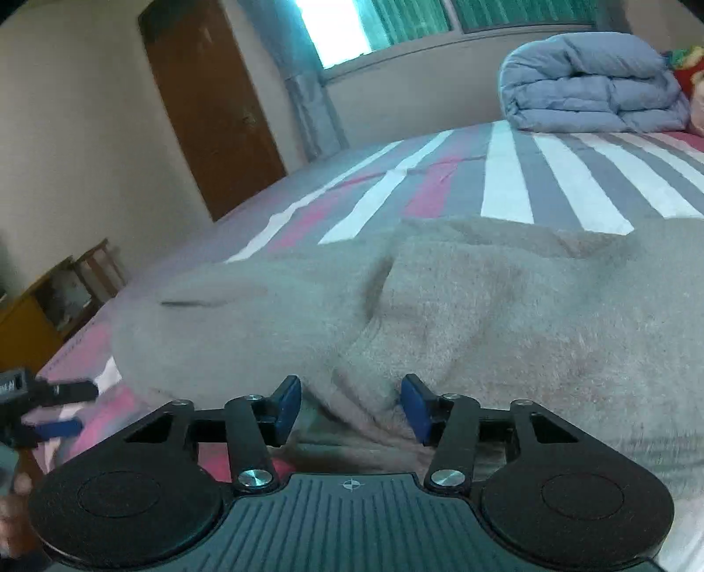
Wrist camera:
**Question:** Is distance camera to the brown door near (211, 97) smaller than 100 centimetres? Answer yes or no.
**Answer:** no

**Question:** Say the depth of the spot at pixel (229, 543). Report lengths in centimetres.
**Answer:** 3.9

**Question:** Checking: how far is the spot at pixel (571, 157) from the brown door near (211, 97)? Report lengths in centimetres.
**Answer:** 211.9

